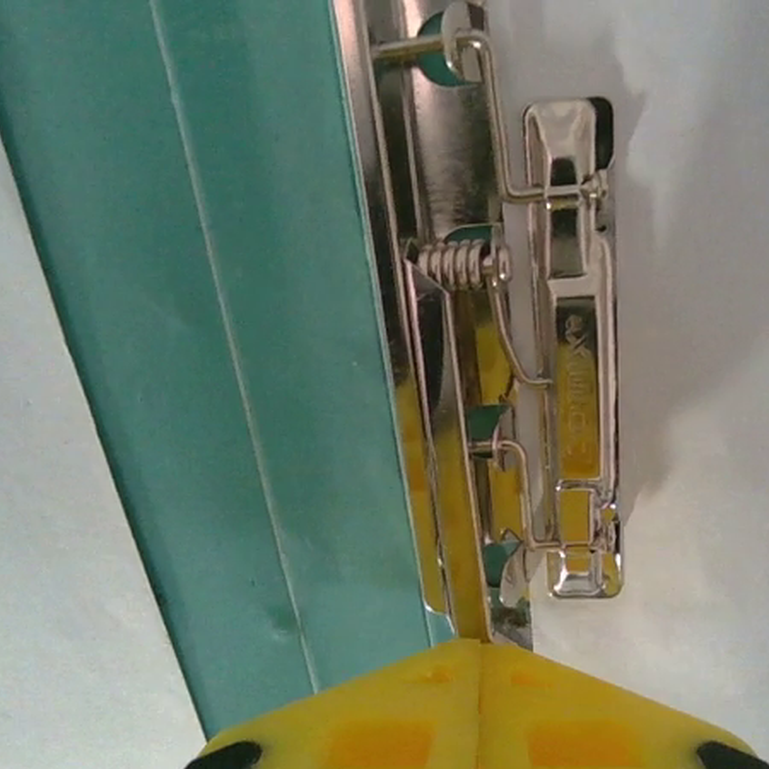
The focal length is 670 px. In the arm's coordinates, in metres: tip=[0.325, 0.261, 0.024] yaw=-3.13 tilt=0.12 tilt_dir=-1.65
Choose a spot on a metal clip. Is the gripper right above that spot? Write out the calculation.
Metal clip: at (438, 175)
Where the gripper would land: (482, 626)
Offset right in the image: about -0.004 m
Offset up in the image: about 0.066 m
Image right, in the arm's axes = (cos(yaw), sin(yaw)) = (cos(-3.13), sin(-3.13)) = (-1.000, -0.012)
Image up, in the arm's axes = (-sin(yaw), cos(yaw)) = (0.012, -1.000)
Move = offset right * image right + offset up * image up = -0.004 * (-1.000, -0.012) + 0.066 * (0.012, -1.000) = (0.005, -0.066) m
New position = tip + move = (0.325, 0.261) + (0.005, -0.066) = (0.330, 0.195) m
Length of the move = sqrt(0.005^2 + (-0.066)^2) = 0.066 m
Lined up (within 0.02 m)? 0.066 >= 0.02, so no
